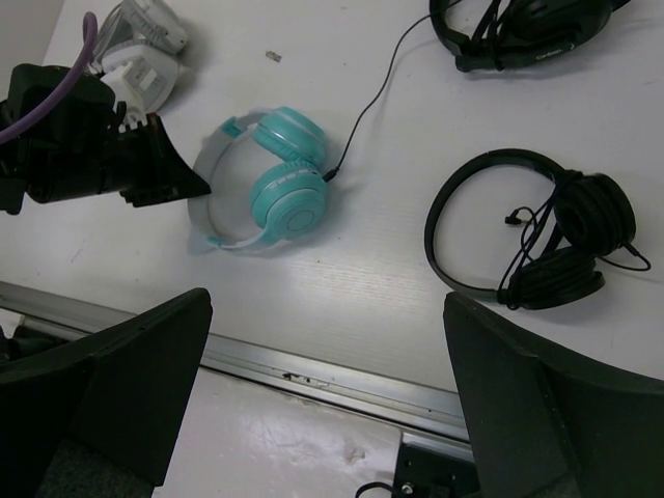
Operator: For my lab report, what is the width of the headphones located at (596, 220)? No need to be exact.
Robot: 17 centimeters
